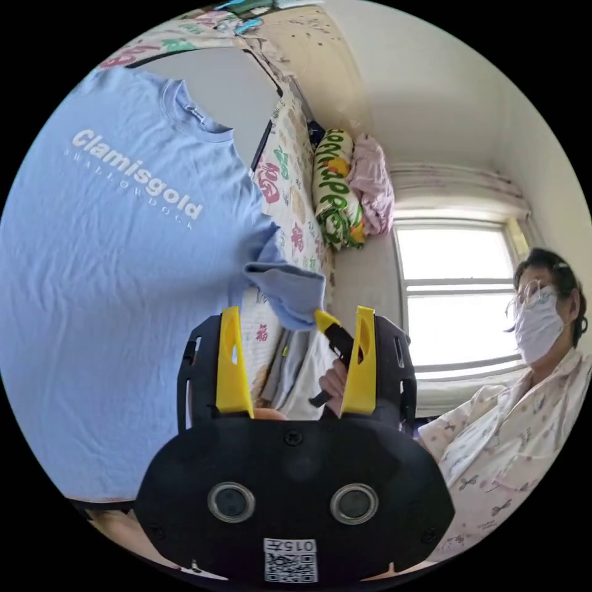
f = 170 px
1. Would you say the spot at 224,174 sits under 600 mm away from the camera?
yes
2. distance camera the spot at 342,287
around 1442 mm
3. How far away from the viewer does the spot at 324,250 sit?
around 1270 mm
4. Estimate depth: the spot at 364,207.
around 1054 mm
5. Estimate the distance between the camera and the spot at 251,288.
around 440 mm
